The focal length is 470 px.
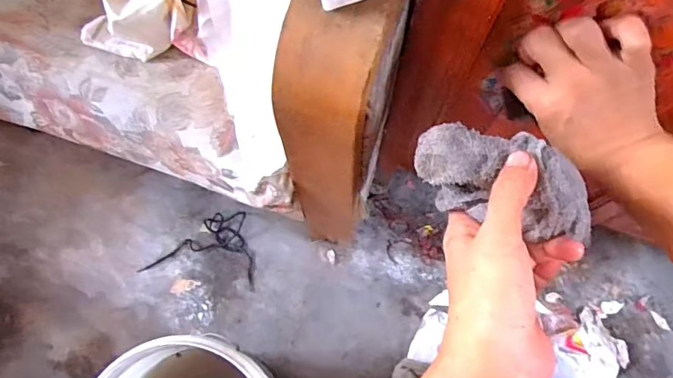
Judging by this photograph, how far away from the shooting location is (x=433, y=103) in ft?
1.84

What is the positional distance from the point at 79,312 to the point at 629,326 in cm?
94.0

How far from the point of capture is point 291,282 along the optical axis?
82.8 centimetres

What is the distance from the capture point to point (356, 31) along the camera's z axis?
35.1 cm

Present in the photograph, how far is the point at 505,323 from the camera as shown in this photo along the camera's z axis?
255 millimetres

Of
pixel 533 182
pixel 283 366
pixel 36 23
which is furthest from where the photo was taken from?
pixel 283 366

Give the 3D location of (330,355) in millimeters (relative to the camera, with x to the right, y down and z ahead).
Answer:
(-11, 283, 801)

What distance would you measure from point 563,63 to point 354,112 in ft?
0.53

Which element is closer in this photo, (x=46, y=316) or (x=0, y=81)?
(x=0, y=81)

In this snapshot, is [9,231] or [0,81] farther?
[9,231]

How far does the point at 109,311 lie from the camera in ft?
2.66

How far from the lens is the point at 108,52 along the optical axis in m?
0.62

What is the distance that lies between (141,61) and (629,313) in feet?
2.84

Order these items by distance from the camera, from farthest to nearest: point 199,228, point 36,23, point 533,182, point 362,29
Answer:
point 199,228 → point 36,23 → point 362,29 → point 533,182

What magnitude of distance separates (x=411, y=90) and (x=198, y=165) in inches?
11.84

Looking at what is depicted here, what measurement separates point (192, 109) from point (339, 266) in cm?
39.1

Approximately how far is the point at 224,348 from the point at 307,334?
0.742 ft

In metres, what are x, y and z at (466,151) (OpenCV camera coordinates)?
(0.082, -0.024, 0.304)

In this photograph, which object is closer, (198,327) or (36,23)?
(36,23)

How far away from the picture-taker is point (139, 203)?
0.89 metres

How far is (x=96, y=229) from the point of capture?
864 mm

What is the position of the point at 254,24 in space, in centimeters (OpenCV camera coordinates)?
(-10.3, -20.6, 59.4)

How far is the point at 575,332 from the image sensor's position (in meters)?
0.80
